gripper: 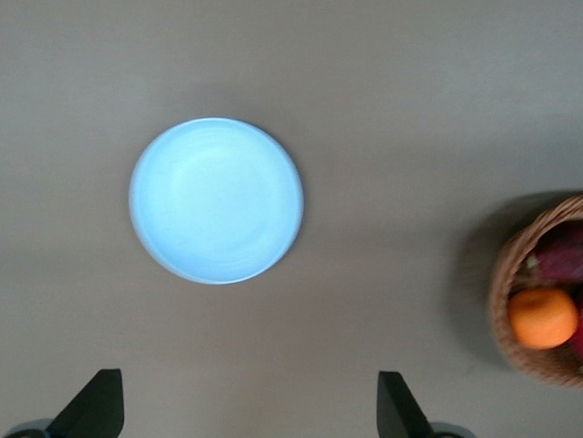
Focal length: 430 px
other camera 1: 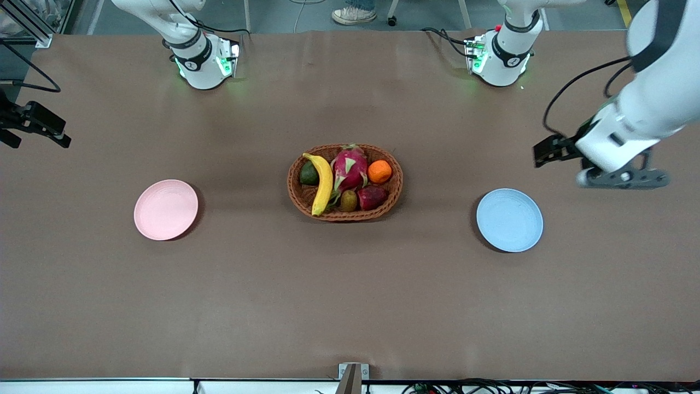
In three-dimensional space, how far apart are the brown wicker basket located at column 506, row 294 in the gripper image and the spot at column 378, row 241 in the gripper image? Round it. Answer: Close to 16 cm.
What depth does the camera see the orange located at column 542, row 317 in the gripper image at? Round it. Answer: Estimated at 51 cm.
